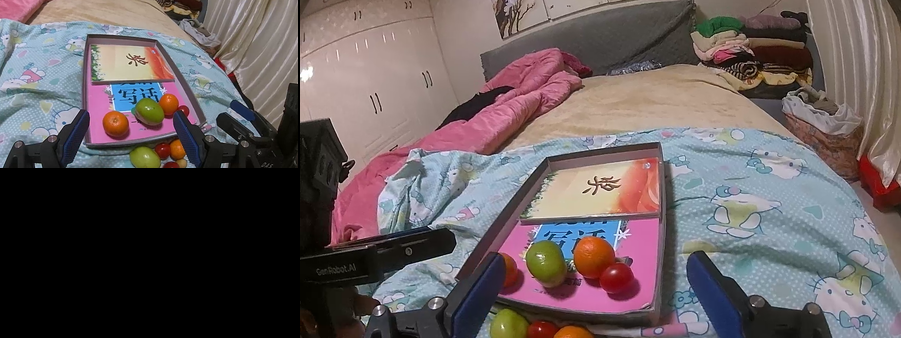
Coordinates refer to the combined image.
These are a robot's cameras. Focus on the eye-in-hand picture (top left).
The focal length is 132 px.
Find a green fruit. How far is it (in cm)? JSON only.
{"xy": [150, 111], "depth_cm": 20.5}
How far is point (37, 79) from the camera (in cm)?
22.2
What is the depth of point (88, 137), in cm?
17.5
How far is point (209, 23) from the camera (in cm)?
149.4
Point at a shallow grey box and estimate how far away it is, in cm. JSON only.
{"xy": [188, 88], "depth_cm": 28.4}
